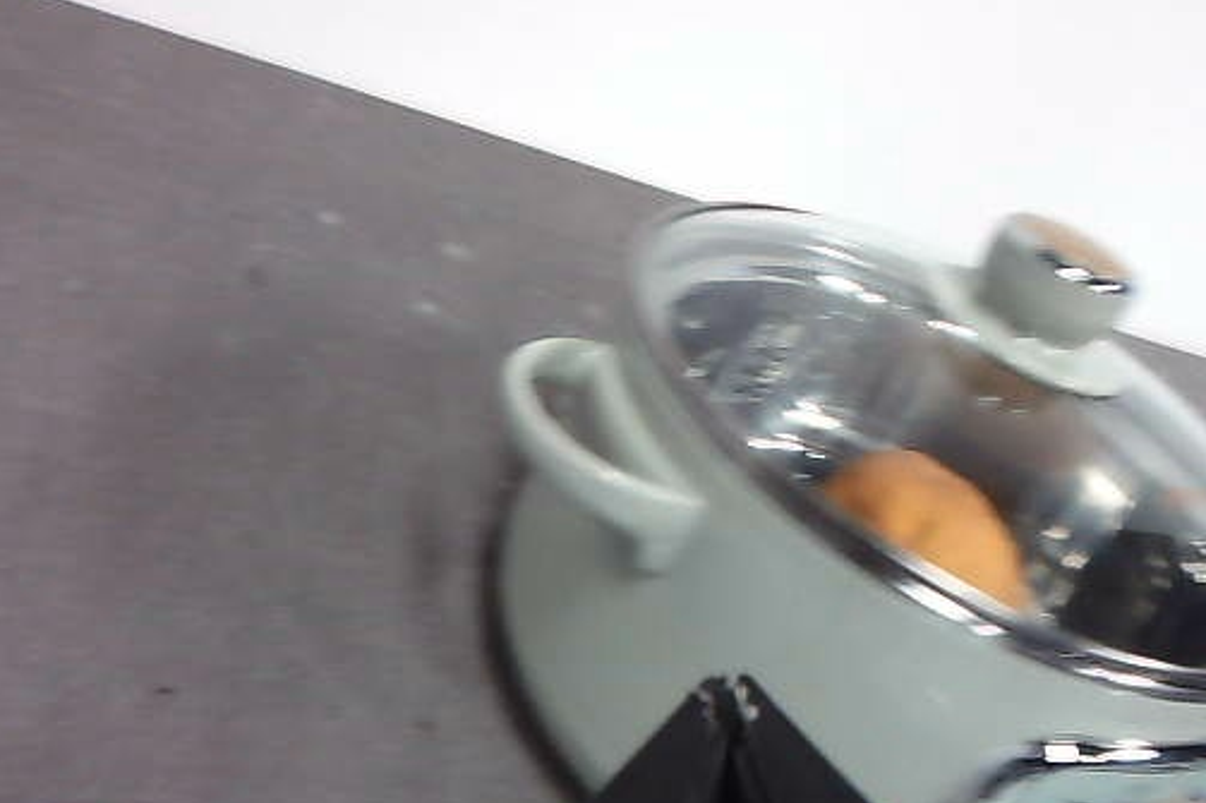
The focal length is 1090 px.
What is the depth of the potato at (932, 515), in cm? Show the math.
Real size ≈ 6.9 cm
Endpoints: (852, 465), (1025, 573)
Size in pixels = √((1025 − 852)² + (573 − 465)²) = 204 px
Depth = focal length × real size / size in pixels = 1090 × 6.9 / 204 = 36.9 cm
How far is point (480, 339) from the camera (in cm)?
53.0
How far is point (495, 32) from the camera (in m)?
0.721
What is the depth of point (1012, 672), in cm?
24.8
